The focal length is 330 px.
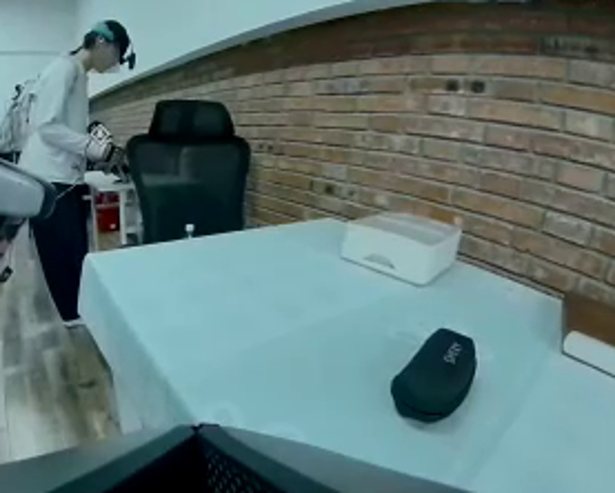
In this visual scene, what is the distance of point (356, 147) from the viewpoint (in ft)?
3.734

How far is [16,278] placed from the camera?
72.18 inches

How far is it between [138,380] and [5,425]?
41.19 inches

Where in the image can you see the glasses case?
(434, 376)

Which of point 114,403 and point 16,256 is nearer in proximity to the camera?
point 114,403

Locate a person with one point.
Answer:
(67, 154)

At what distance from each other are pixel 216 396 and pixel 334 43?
1.193 metres

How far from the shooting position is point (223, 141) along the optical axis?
4.367 feet

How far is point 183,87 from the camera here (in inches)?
73.42

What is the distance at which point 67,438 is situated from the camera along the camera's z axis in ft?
2.844

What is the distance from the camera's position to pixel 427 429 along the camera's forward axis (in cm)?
33.2

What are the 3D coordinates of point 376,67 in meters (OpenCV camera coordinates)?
(0.238, -0.559, 1.036)

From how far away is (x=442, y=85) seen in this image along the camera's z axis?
91.1 centimetres

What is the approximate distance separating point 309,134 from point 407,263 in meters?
0.746

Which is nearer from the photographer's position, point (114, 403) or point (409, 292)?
point (409, 292)

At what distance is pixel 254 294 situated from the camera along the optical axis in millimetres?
568

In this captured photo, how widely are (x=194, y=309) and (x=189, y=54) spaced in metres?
1.620

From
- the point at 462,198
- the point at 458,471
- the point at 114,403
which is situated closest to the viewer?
the point at 458,471

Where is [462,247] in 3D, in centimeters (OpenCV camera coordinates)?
(43.2, 0.1, 94.5)
